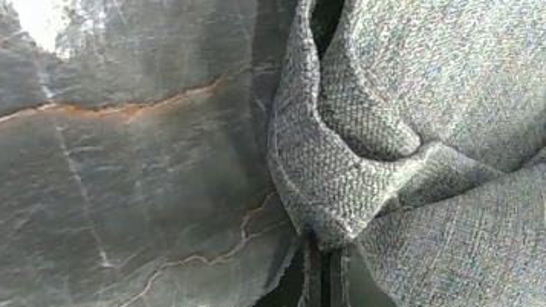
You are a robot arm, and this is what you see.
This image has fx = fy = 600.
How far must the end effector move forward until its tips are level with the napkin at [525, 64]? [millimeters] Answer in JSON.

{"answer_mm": 70}

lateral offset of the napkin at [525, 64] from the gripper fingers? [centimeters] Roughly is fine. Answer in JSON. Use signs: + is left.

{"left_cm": -6}

